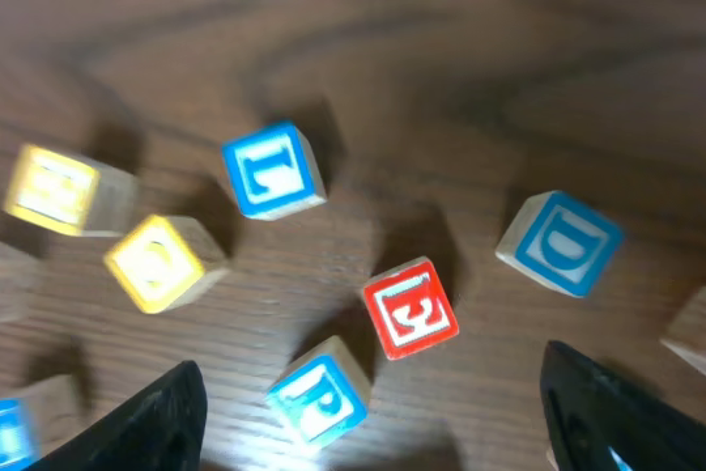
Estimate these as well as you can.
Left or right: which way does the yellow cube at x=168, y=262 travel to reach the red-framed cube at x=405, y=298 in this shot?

right

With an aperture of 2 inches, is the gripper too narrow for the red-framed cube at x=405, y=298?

no

